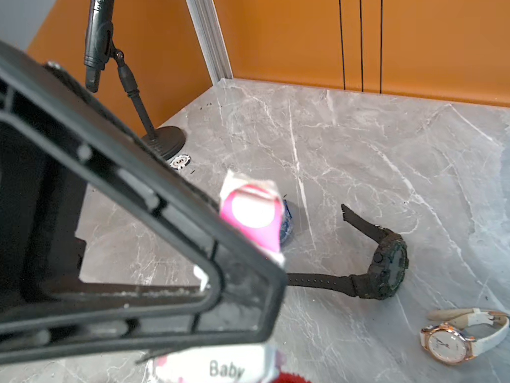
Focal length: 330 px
Would the white-strapped rose-gold watch at [451, 347] go between two walls 84 millimetres apart? (yes/no) yes
